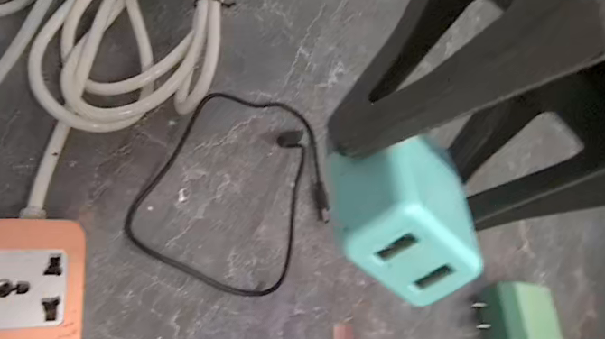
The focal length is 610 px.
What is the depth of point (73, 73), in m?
0.354
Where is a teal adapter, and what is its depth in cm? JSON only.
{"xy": [402, 213], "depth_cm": 15.0}
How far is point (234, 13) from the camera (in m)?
0.451
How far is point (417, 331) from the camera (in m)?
0.379
